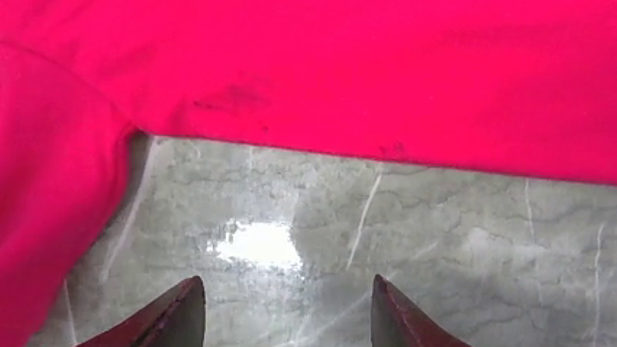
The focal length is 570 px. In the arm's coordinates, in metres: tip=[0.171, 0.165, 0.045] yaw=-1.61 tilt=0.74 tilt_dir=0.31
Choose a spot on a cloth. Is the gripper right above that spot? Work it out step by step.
Cloth: at (543, 28)
Where the gripper would land: (325, 260)
Gap right in the image: about 0.060 m
Gap up in the image: about 0.069 m
Image right, in the arm's axes = (cos(yaw), sin(yaw)) = (cos(-1.61), sin(-1.61)) = (-0.039, -0.999)
Image up, in the arm's axes = (-sin(yaw), cos(yaw)) = (0.999, -0.039)
Move = gap right * image right + gap up * image up = 0.060 * (-0.039, -0.999) + 0.069 * (0.999, -0.039) = (0.067, -0.063) m
Goal = tip + move = (0.171, 0.165) + (0.067, -0.063) = (0.238, 0.102) m
Length of the move = sqrt(0.067^2 + (-0.063)^2) = 0.092 m
Lined up (within 0.02 m)? 0.092 >= 0.02, so no
